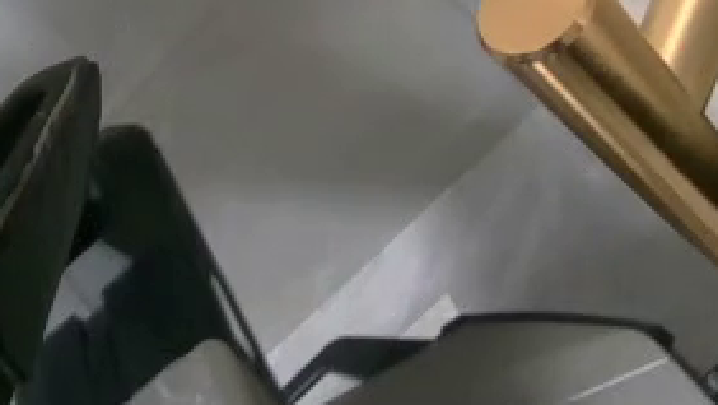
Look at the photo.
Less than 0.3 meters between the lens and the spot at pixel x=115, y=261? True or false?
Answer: False.
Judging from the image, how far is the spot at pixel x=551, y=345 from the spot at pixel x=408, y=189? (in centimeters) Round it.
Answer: 30
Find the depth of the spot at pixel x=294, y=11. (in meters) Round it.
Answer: 0.73
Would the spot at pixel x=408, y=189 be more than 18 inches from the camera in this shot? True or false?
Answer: True.
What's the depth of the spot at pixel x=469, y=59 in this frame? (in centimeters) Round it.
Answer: 84
